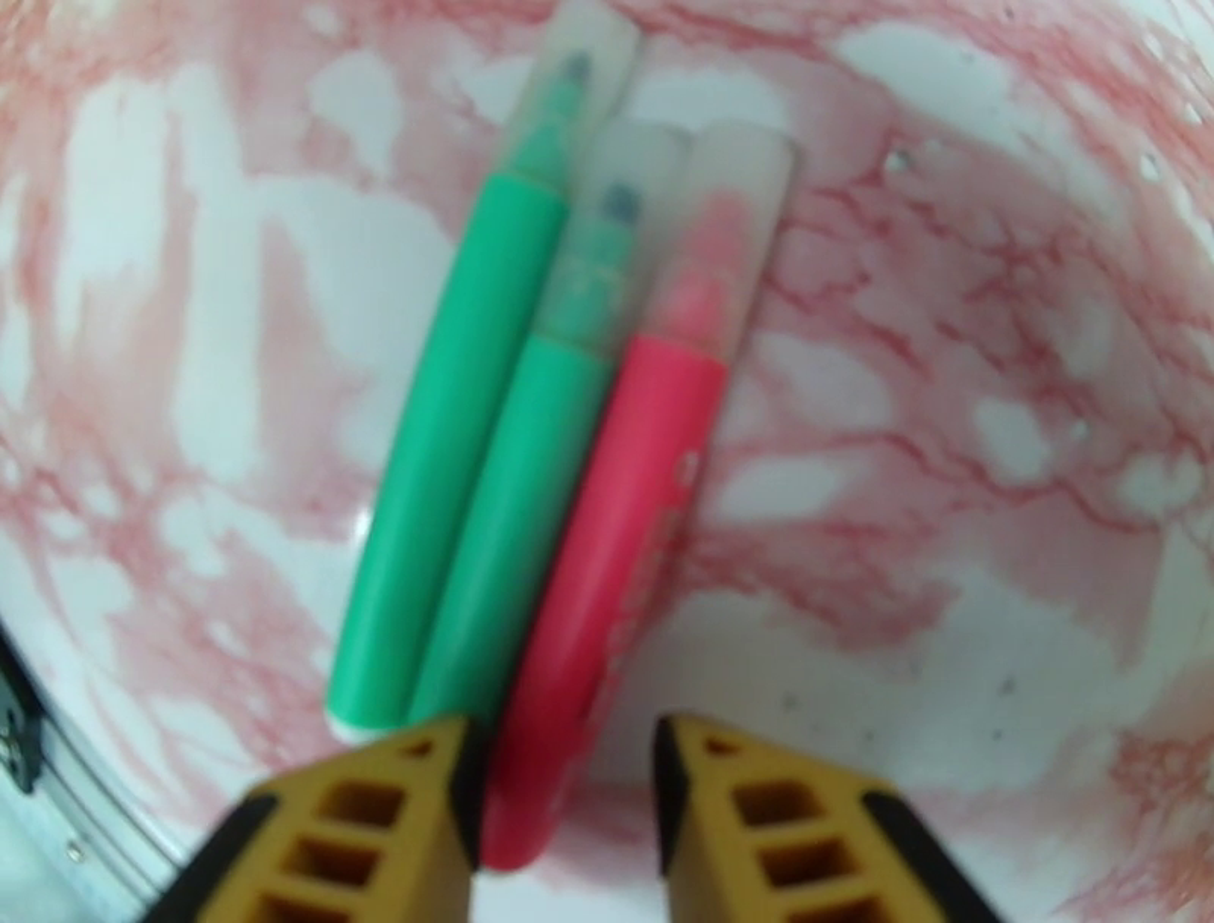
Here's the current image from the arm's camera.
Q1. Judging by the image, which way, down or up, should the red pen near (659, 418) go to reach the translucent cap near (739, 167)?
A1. up

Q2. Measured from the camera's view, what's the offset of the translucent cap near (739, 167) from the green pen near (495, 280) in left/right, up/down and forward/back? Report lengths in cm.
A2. 3.9 cm right, 2.1 cm up and 0.4 cm forward

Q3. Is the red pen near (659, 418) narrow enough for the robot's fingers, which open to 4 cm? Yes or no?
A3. yes

